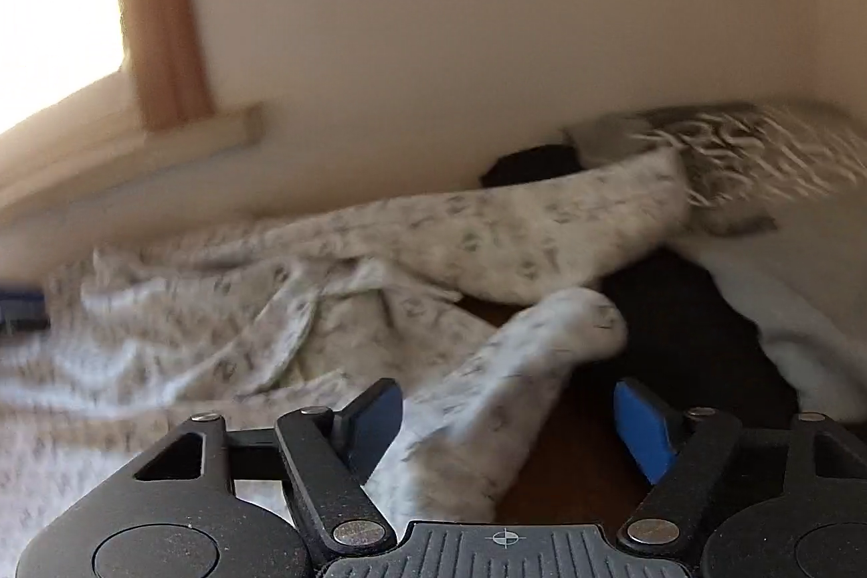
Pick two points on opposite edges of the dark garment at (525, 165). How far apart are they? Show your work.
Physical size ≈ 8.2 cm
Opposite edges: (482, 175), (577, 155)
Size in pixels = √((577 − 482)² + (175 − 155)²) = 97 px
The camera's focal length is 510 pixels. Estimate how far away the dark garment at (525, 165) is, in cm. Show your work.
Depth = focal length × physical size ÷ size in pixels = 510 × 8.2 ÷ 97 = 43.1 cm
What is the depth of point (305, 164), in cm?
41.2
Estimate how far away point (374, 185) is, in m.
0.430
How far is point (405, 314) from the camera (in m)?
0.247
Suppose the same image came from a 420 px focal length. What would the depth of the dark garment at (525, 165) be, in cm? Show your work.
Depth = focal length × physical size ÷ size in pixels = 420 × 8.2 ÷ 97 = 35.5 cm
